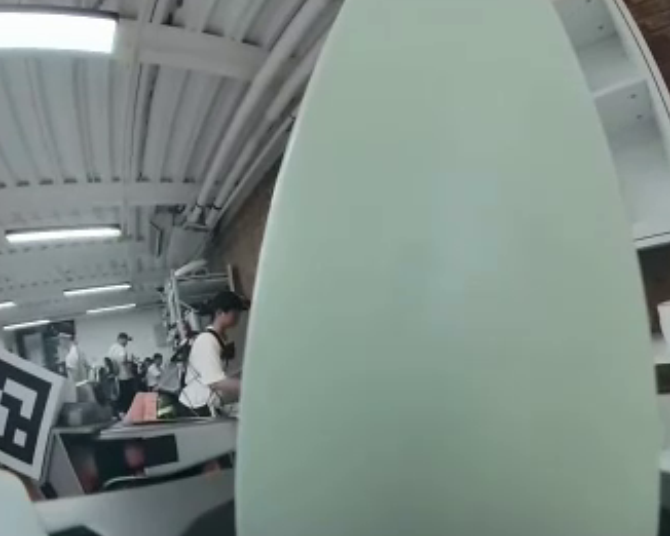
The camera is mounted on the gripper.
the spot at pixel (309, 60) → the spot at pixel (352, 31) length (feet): 5.8
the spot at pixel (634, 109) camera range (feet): 1.6
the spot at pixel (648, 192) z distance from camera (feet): 1.7
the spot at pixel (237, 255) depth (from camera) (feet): 11.5
